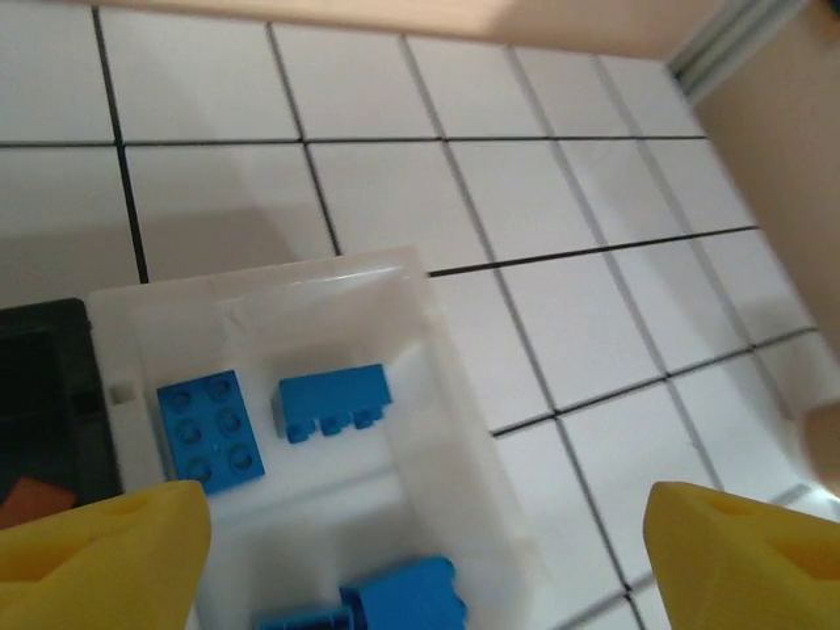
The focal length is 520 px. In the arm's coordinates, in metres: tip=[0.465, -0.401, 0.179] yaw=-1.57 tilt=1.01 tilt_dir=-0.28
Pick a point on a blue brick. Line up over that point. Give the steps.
Blue brick: at (208, 429)
Spot straight below the gripper: (276, 554)
Offset right in the image ≈ -0.037 m
Offset up in the image ≈ 0.044 m
Image right, in the arm's axes = (cos(yaw), sin(yaw)) = (cos(-1.57), sin(-1.57)) = (0.001, -1.000)
Image up, in the arm's axes = (-sin(yaw), cos(yaw)) = (1.000, 0.001)
Move = offset right × image right + offset up × image up = -0.037 × (0.001, -1.000) + 0.044 × (1.000, 0.001) = (0.044, 0.037) m
New position = tip + move = (0.465, -0.401) + (0.044, 0.037) = (0.509, -0.364) m
Distance to move = √(0.044² + 0.037²) = 0.057 m
Lined up already (within 0.02 m)? 0.057 ≥ 0.02, so no
